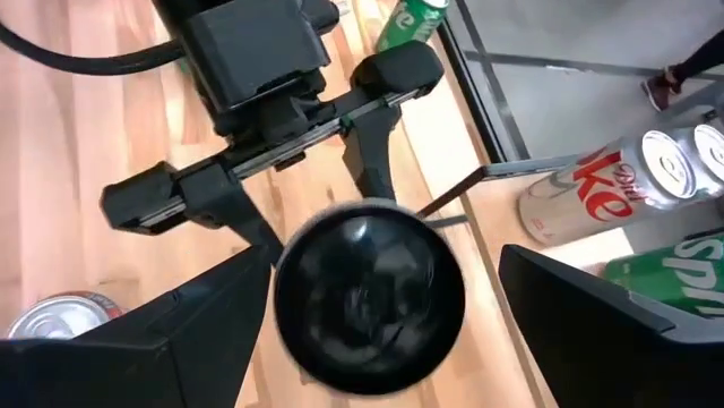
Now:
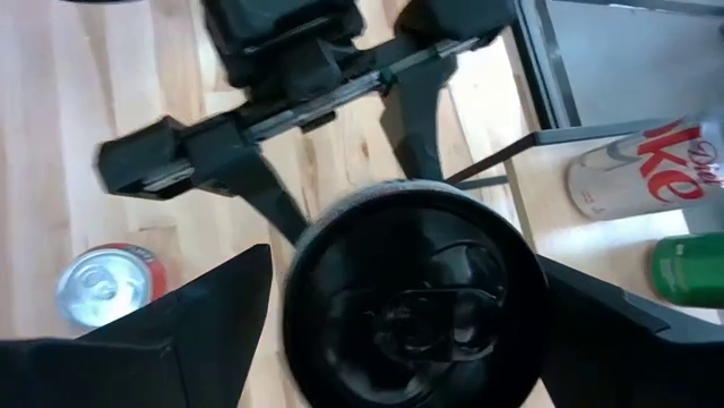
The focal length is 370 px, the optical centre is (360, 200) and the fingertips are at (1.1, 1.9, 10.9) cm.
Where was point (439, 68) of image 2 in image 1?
[388, 115]
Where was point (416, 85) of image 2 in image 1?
[370, 128]
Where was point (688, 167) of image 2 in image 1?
[615, 187]
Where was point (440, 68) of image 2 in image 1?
[389, 115]
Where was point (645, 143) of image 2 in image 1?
[578, 170]
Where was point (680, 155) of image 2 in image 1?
[607, 178]
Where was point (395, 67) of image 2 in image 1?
[352, 114]
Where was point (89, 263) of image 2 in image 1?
[44, 311]
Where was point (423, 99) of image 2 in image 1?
[377, 139]
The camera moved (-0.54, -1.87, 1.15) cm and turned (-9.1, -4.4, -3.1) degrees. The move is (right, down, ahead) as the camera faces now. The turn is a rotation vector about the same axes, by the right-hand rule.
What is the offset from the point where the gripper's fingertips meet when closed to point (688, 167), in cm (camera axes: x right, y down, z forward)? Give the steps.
Match in image 1: (615, 187)
Lens distortion: small
Corrected for the turn = (615, 187) rotated by (9.1, 4.4, 3.1) degrees = (666, 141)
Disparity in y = 141 - 167 = -26 px
Pixels from centre = 141 - 200 = -59 px
Depth = (focal length * move down - pixels from centre * move ahead) / disparity = (370 * (-1.87) - (-59) * 1.15) / (-26) = (-691.9 - (-67.85)) / (-26) = -624.05 / (-26) = 24.0 cm
Right of the camera ≈ 21.7 cm
Down from the camera ≈ -2.2 cm
Offset = (right, down, depth) - fingertips = (21.7, -2.2, 24.0) - (1.1, 1.9, 10.9) = (20.6, -4.1, 13.1) cm
Between the fingers? no
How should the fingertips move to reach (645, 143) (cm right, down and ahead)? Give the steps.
Match in image 1: (578, 170)
Lens distortion: small
Corrected for the turn = (578, 170) rotated by (9.1, 4.4, 3.1) degrees = (627, 120)
Disparity in y = 120 - 143 = -23 px
Pixels from centre = 120 - 200 = -80 px
Depth = (focal length * move down - pixels from centre * move ahead) / disparity = (370 * (-1.87) - (-80) * 1.15) / (-23) = (-691.9 - (-92)) / (-23) = -599.9 / (-23) = 26.1 cm
Right of the camera ≈ 20.5 cm
Down from the camera ≈ -4.1 cm
Offset = (right, down, depth) - fingertips = (20.5, -4.1, 26.1) - (1.1, 1.9, 10.9) = (19.4, -6.0, 15.2) cm
Between the fingers? no
